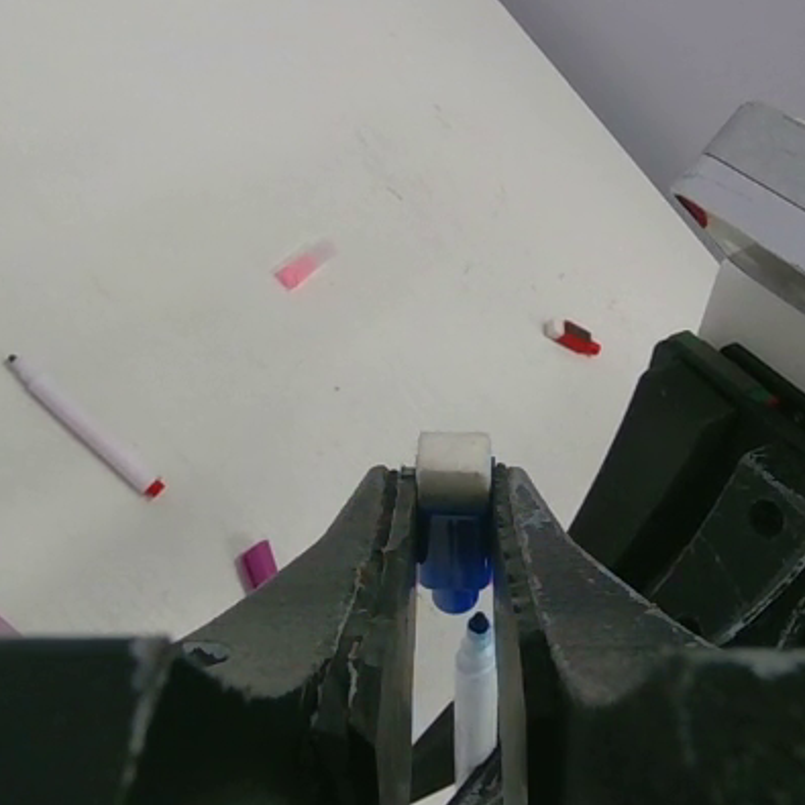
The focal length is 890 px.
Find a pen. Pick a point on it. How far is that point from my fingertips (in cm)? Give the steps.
Where the fingertips would meet: at (457, 488), depth ~ 14.9 cm
Pen: at (145, 481), depth ~ 38.9 cm
Forward = object depth - fingertip depth = 38.9 - 14.9 = 24.0 cm
Right of the fingertips ~ -14.0 cm
Down from the fingertips ~ 2.7 cm
Straight-line distance = sqrt(forward**2 + right**2 + down**2) = sqrt(24.0**2 + (-14.0)**2 + 2.7**2) = 27.9 cm
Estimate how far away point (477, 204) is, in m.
0.629
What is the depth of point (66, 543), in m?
0.361
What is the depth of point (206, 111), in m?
0.520
